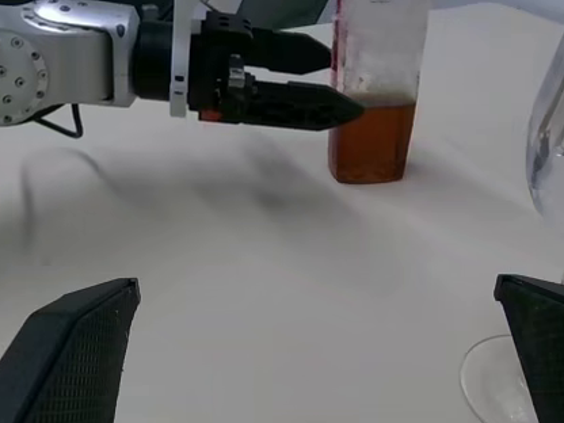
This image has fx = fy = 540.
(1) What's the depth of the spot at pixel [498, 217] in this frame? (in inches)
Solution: 14.3
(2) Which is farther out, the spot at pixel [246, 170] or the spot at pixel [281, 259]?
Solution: spot at pixel [246, 170]
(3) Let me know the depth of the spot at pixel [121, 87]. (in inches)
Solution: 13.5
